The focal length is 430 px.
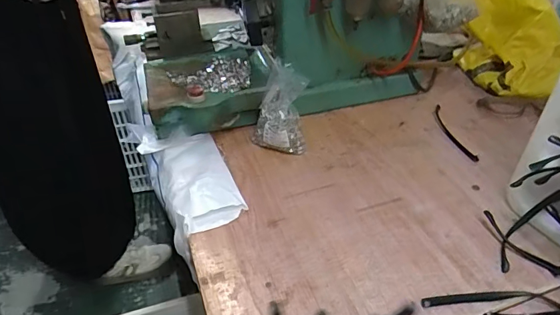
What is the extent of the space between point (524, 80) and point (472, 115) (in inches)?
4.25

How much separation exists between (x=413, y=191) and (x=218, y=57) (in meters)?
0.371

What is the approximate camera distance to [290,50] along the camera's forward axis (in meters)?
0.602

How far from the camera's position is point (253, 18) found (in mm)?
664

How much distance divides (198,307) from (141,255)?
17.69 inches

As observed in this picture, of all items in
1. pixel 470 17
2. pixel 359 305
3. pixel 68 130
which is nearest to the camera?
pixel 359 305

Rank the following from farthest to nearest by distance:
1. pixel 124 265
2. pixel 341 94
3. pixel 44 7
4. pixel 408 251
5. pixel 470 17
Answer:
pixel 124 265 > pixel 44 7 > pixel 341 94 > pixel 470 17 > pixel 408 251

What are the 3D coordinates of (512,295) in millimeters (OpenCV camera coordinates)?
(221, 131, 409)

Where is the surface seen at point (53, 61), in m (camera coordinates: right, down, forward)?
(-0.459, -0.196, 0.871)

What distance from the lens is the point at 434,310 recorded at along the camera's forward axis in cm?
39.9

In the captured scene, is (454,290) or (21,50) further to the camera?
(21,50)

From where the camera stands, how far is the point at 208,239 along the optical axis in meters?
0.481

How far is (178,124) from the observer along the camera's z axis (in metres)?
0.593

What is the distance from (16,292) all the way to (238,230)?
1.171 meters

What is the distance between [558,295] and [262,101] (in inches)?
16.13

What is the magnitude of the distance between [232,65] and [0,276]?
116.3 cm

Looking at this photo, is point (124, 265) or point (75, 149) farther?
point (124, 265)

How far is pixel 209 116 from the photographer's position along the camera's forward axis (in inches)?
23.17

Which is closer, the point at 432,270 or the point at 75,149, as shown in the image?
the point at 432,270

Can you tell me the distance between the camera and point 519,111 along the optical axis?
655mm

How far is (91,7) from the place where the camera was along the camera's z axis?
5.425ft

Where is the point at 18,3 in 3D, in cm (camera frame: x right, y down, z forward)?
(-47.5, -27.9, 77.9)

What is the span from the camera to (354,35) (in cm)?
61.2
